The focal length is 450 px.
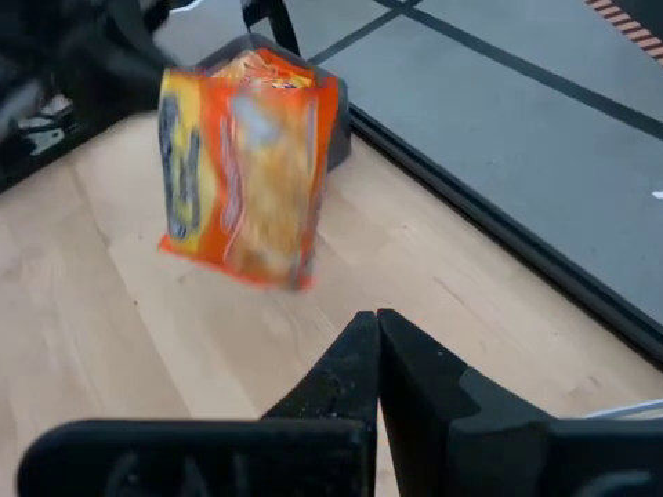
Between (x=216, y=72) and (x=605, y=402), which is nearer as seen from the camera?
(x=605, y=402)

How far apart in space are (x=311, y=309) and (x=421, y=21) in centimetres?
207.1

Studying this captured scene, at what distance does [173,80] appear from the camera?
0.26 meters

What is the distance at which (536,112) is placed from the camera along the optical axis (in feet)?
5.33

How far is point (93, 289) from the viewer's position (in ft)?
1.54

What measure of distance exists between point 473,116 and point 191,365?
1.56m

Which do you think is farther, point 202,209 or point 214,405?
point 214,405

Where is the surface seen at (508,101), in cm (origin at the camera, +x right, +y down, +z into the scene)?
(66.8, -55.4, 168.4)

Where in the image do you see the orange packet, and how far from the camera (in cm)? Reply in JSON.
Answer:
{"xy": [247, 166], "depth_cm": 26.0}

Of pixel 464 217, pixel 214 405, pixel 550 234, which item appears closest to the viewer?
pixel 214 405

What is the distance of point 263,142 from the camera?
254 mm

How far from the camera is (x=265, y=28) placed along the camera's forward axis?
67.9 cm

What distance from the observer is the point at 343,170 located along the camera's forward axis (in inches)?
19.21

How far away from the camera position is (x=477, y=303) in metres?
0.37

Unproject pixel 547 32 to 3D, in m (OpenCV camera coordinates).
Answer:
(0.900, -0.900, 1.859)

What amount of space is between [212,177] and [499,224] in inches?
9.99

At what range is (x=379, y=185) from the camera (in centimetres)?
46.6

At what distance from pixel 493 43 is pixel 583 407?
192.5 centimetres
